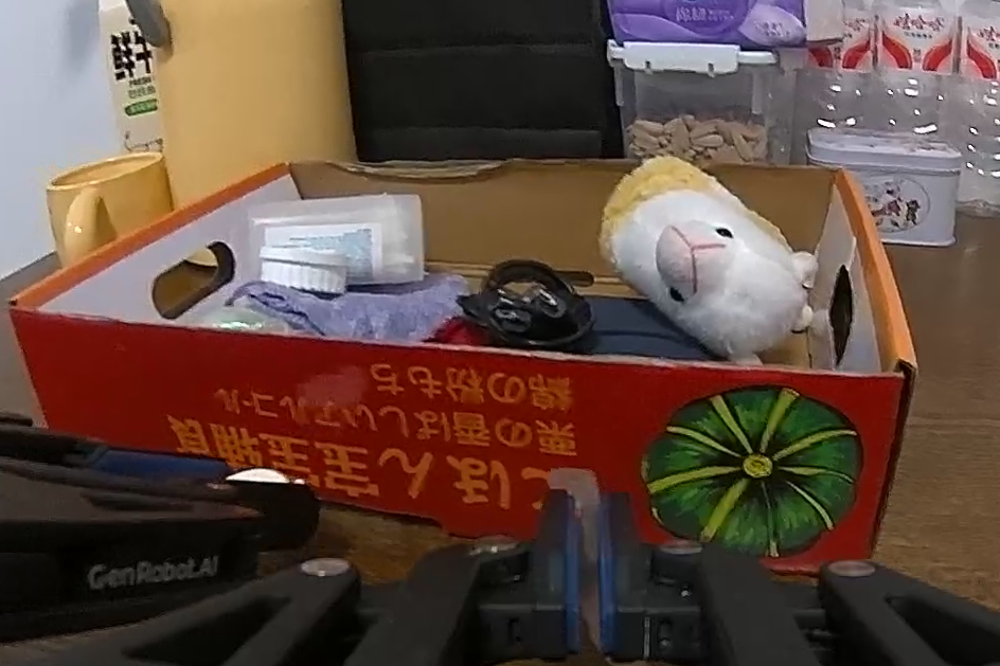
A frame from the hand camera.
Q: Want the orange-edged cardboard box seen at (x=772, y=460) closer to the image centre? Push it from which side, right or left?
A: right
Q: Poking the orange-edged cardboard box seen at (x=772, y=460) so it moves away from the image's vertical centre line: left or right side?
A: left
